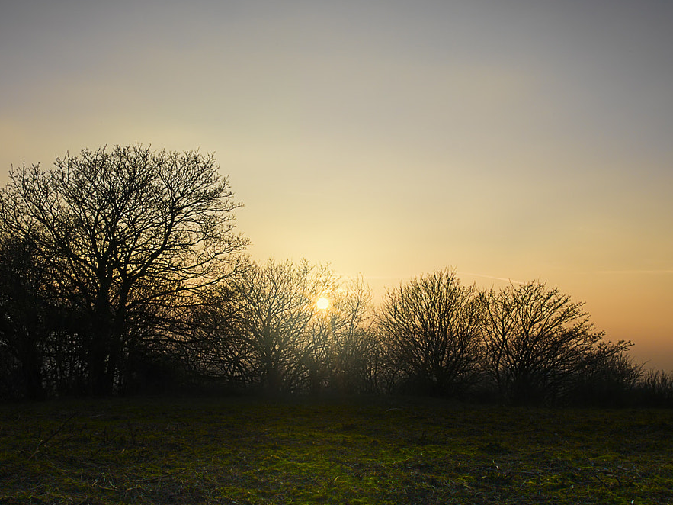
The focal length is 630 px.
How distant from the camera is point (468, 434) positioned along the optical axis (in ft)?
23.6

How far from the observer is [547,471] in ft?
17.3

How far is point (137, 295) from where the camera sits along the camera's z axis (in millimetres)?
15098

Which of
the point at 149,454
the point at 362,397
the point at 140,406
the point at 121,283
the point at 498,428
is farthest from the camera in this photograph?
the point at 121,283

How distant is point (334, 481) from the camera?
193 inches

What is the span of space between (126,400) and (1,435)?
4.03 m

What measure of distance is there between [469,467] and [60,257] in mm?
11846

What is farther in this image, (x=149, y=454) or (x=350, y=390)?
(x=350, y=390)

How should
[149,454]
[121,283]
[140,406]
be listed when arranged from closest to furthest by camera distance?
[149,454] < [140,406] < [121,283]

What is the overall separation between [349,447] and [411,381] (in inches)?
491

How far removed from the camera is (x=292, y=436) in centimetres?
695

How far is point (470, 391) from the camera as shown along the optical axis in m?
17.7

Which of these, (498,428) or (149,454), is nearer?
(149,454)

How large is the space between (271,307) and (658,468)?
11.5m

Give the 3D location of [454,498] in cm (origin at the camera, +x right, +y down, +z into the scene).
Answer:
(83, 175, 450)

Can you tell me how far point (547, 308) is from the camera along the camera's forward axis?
19.5m

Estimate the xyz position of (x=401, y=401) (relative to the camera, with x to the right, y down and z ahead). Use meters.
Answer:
(1.11, 2.62, 11.04)

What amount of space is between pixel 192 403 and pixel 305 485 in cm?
613

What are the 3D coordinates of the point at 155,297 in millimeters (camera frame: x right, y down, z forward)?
(-4429, 1125, 15048)

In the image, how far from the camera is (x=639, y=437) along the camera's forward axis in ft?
23.4

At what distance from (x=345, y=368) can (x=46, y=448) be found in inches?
473

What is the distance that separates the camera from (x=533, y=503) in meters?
4.41
